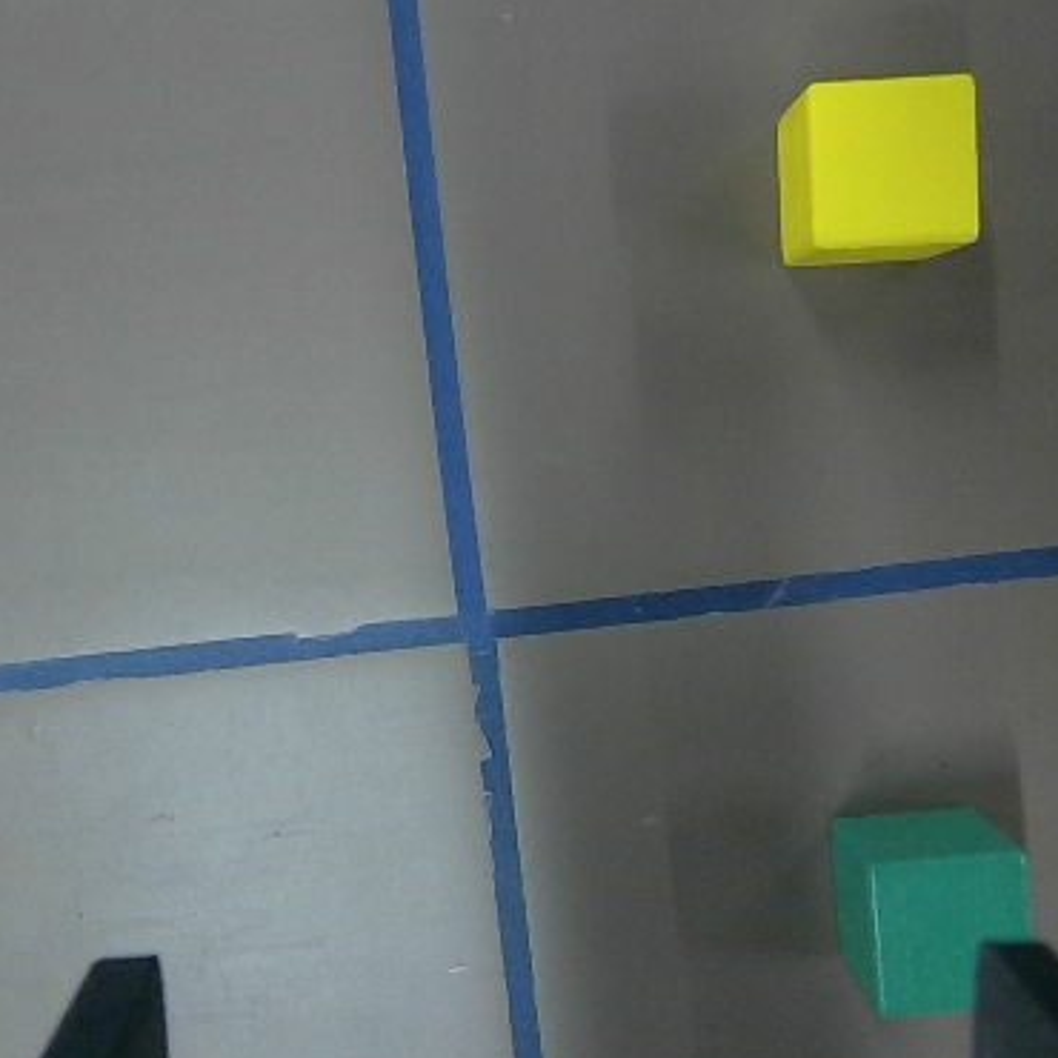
Operator: Given a 10 cm finger opening, is the green cube at x=927, y=882 too wide?
Robot: No.
Operator: Would you say the yellow cube at x=879, y=152 is narrower than 14 cm?
Robot: Yes.
Operator: Which 3D move takes the yellow cube at x=879, y=152 to the green cube at x=927, y=882, stated as camera left/right, up/down and forward/back distances? (Unit: centimetres) Count right and up and forward as positive.
Robot: (2.0, -22.1, 1.5)
